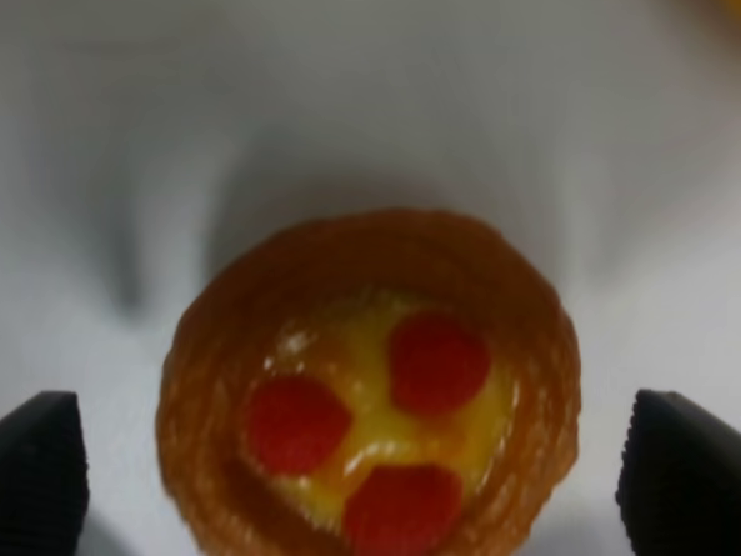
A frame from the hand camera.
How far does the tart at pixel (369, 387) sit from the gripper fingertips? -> 0.011 m, roughly.
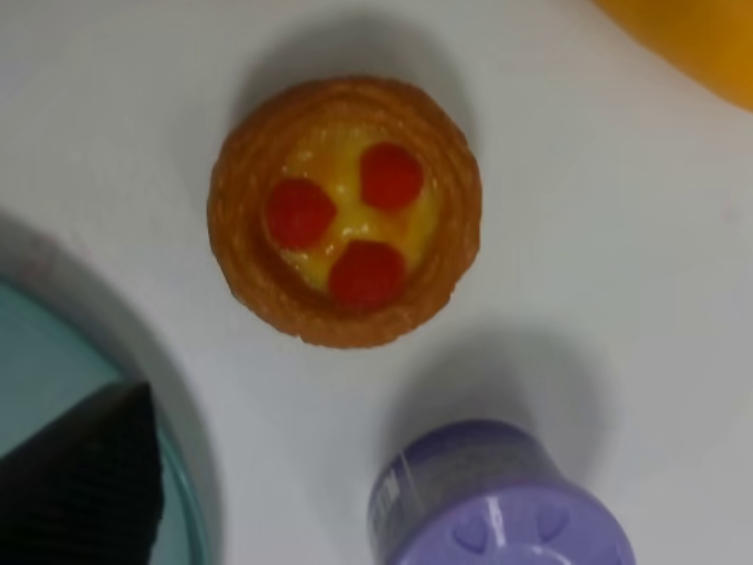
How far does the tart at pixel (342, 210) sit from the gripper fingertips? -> 0.108 m, roughly.
